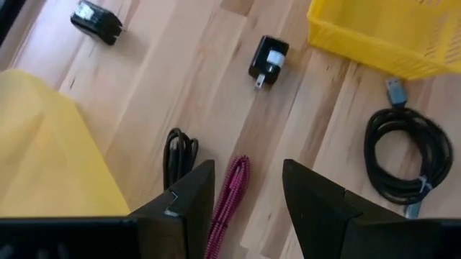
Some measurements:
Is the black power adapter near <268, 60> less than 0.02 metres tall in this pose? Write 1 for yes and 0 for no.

0

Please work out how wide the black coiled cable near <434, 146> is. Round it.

0.10 metres

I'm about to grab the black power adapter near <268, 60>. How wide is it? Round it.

0.03 metres

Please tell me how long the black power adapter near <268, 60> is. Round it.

0.06 metres

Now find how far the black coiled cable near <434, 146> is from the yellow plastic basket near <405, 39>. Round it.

0.13 metres

